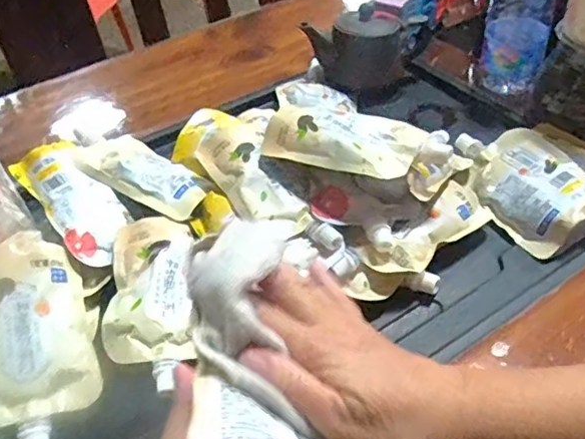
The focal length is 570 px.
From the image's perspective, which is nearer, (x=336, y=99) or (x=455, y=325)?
(x=455, y=325)

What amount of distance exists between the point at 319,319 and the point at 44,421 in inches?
8.29

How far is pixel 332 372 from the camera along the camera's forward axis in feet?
0.941

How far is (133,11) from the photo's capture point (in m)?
1.095

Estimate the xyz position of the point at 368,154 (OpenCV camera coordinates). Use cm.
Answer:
(5.9, -5.0, 44.0)

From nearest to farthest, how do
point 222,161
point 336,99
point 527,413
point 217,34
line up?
point 527,413
point 222,161
point 336,99
point 217,34

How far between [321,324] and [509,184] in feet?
0.883

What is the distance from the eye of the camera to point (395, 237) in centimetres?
45.0

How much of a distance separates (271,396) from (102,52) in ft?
3.311

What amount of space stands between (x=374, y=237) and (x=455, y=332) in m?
0.096

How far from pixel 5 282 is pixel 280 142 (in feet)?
0.751

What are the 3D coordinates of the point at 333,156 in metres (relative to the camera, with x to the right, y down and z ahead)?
(0.032, -0.049, 0.447)

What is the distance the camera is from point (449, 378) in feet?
0.985

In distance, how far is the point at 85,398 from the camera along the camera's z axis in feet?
1.310

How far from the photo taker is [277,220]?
0.458 metres

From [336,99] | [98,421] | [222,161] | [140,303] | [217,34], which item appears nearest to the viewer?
[98,421]

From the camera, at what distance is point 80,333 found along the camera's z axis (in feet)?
1.394

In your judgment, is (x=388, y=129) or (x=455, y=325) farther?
(x=388, y=129)

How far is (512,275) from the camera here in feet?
1.480

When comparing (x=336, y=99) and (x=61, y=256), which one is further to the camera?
(x=336, y=99)

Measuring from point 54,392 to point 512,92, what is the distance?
1.732ft

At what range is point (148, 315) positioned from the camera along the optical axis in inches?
16.80

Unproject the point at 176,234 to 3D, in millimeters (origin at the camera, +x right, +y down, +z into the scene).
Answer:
(-94, 12, 469)
